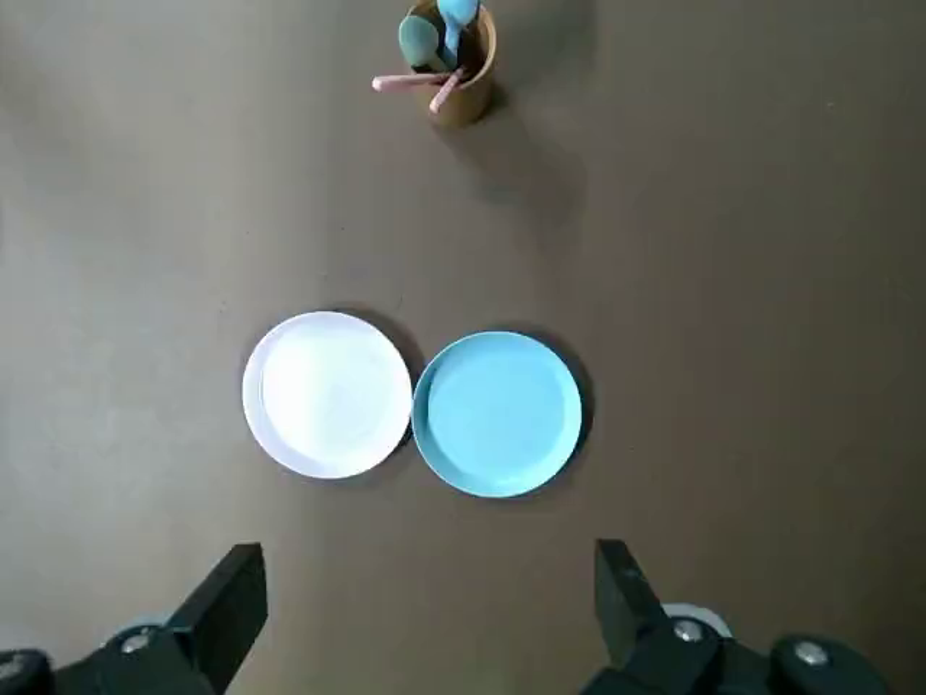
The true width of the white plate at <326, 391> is 0.18 m.
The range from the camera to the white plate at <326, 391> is 0.62 m.
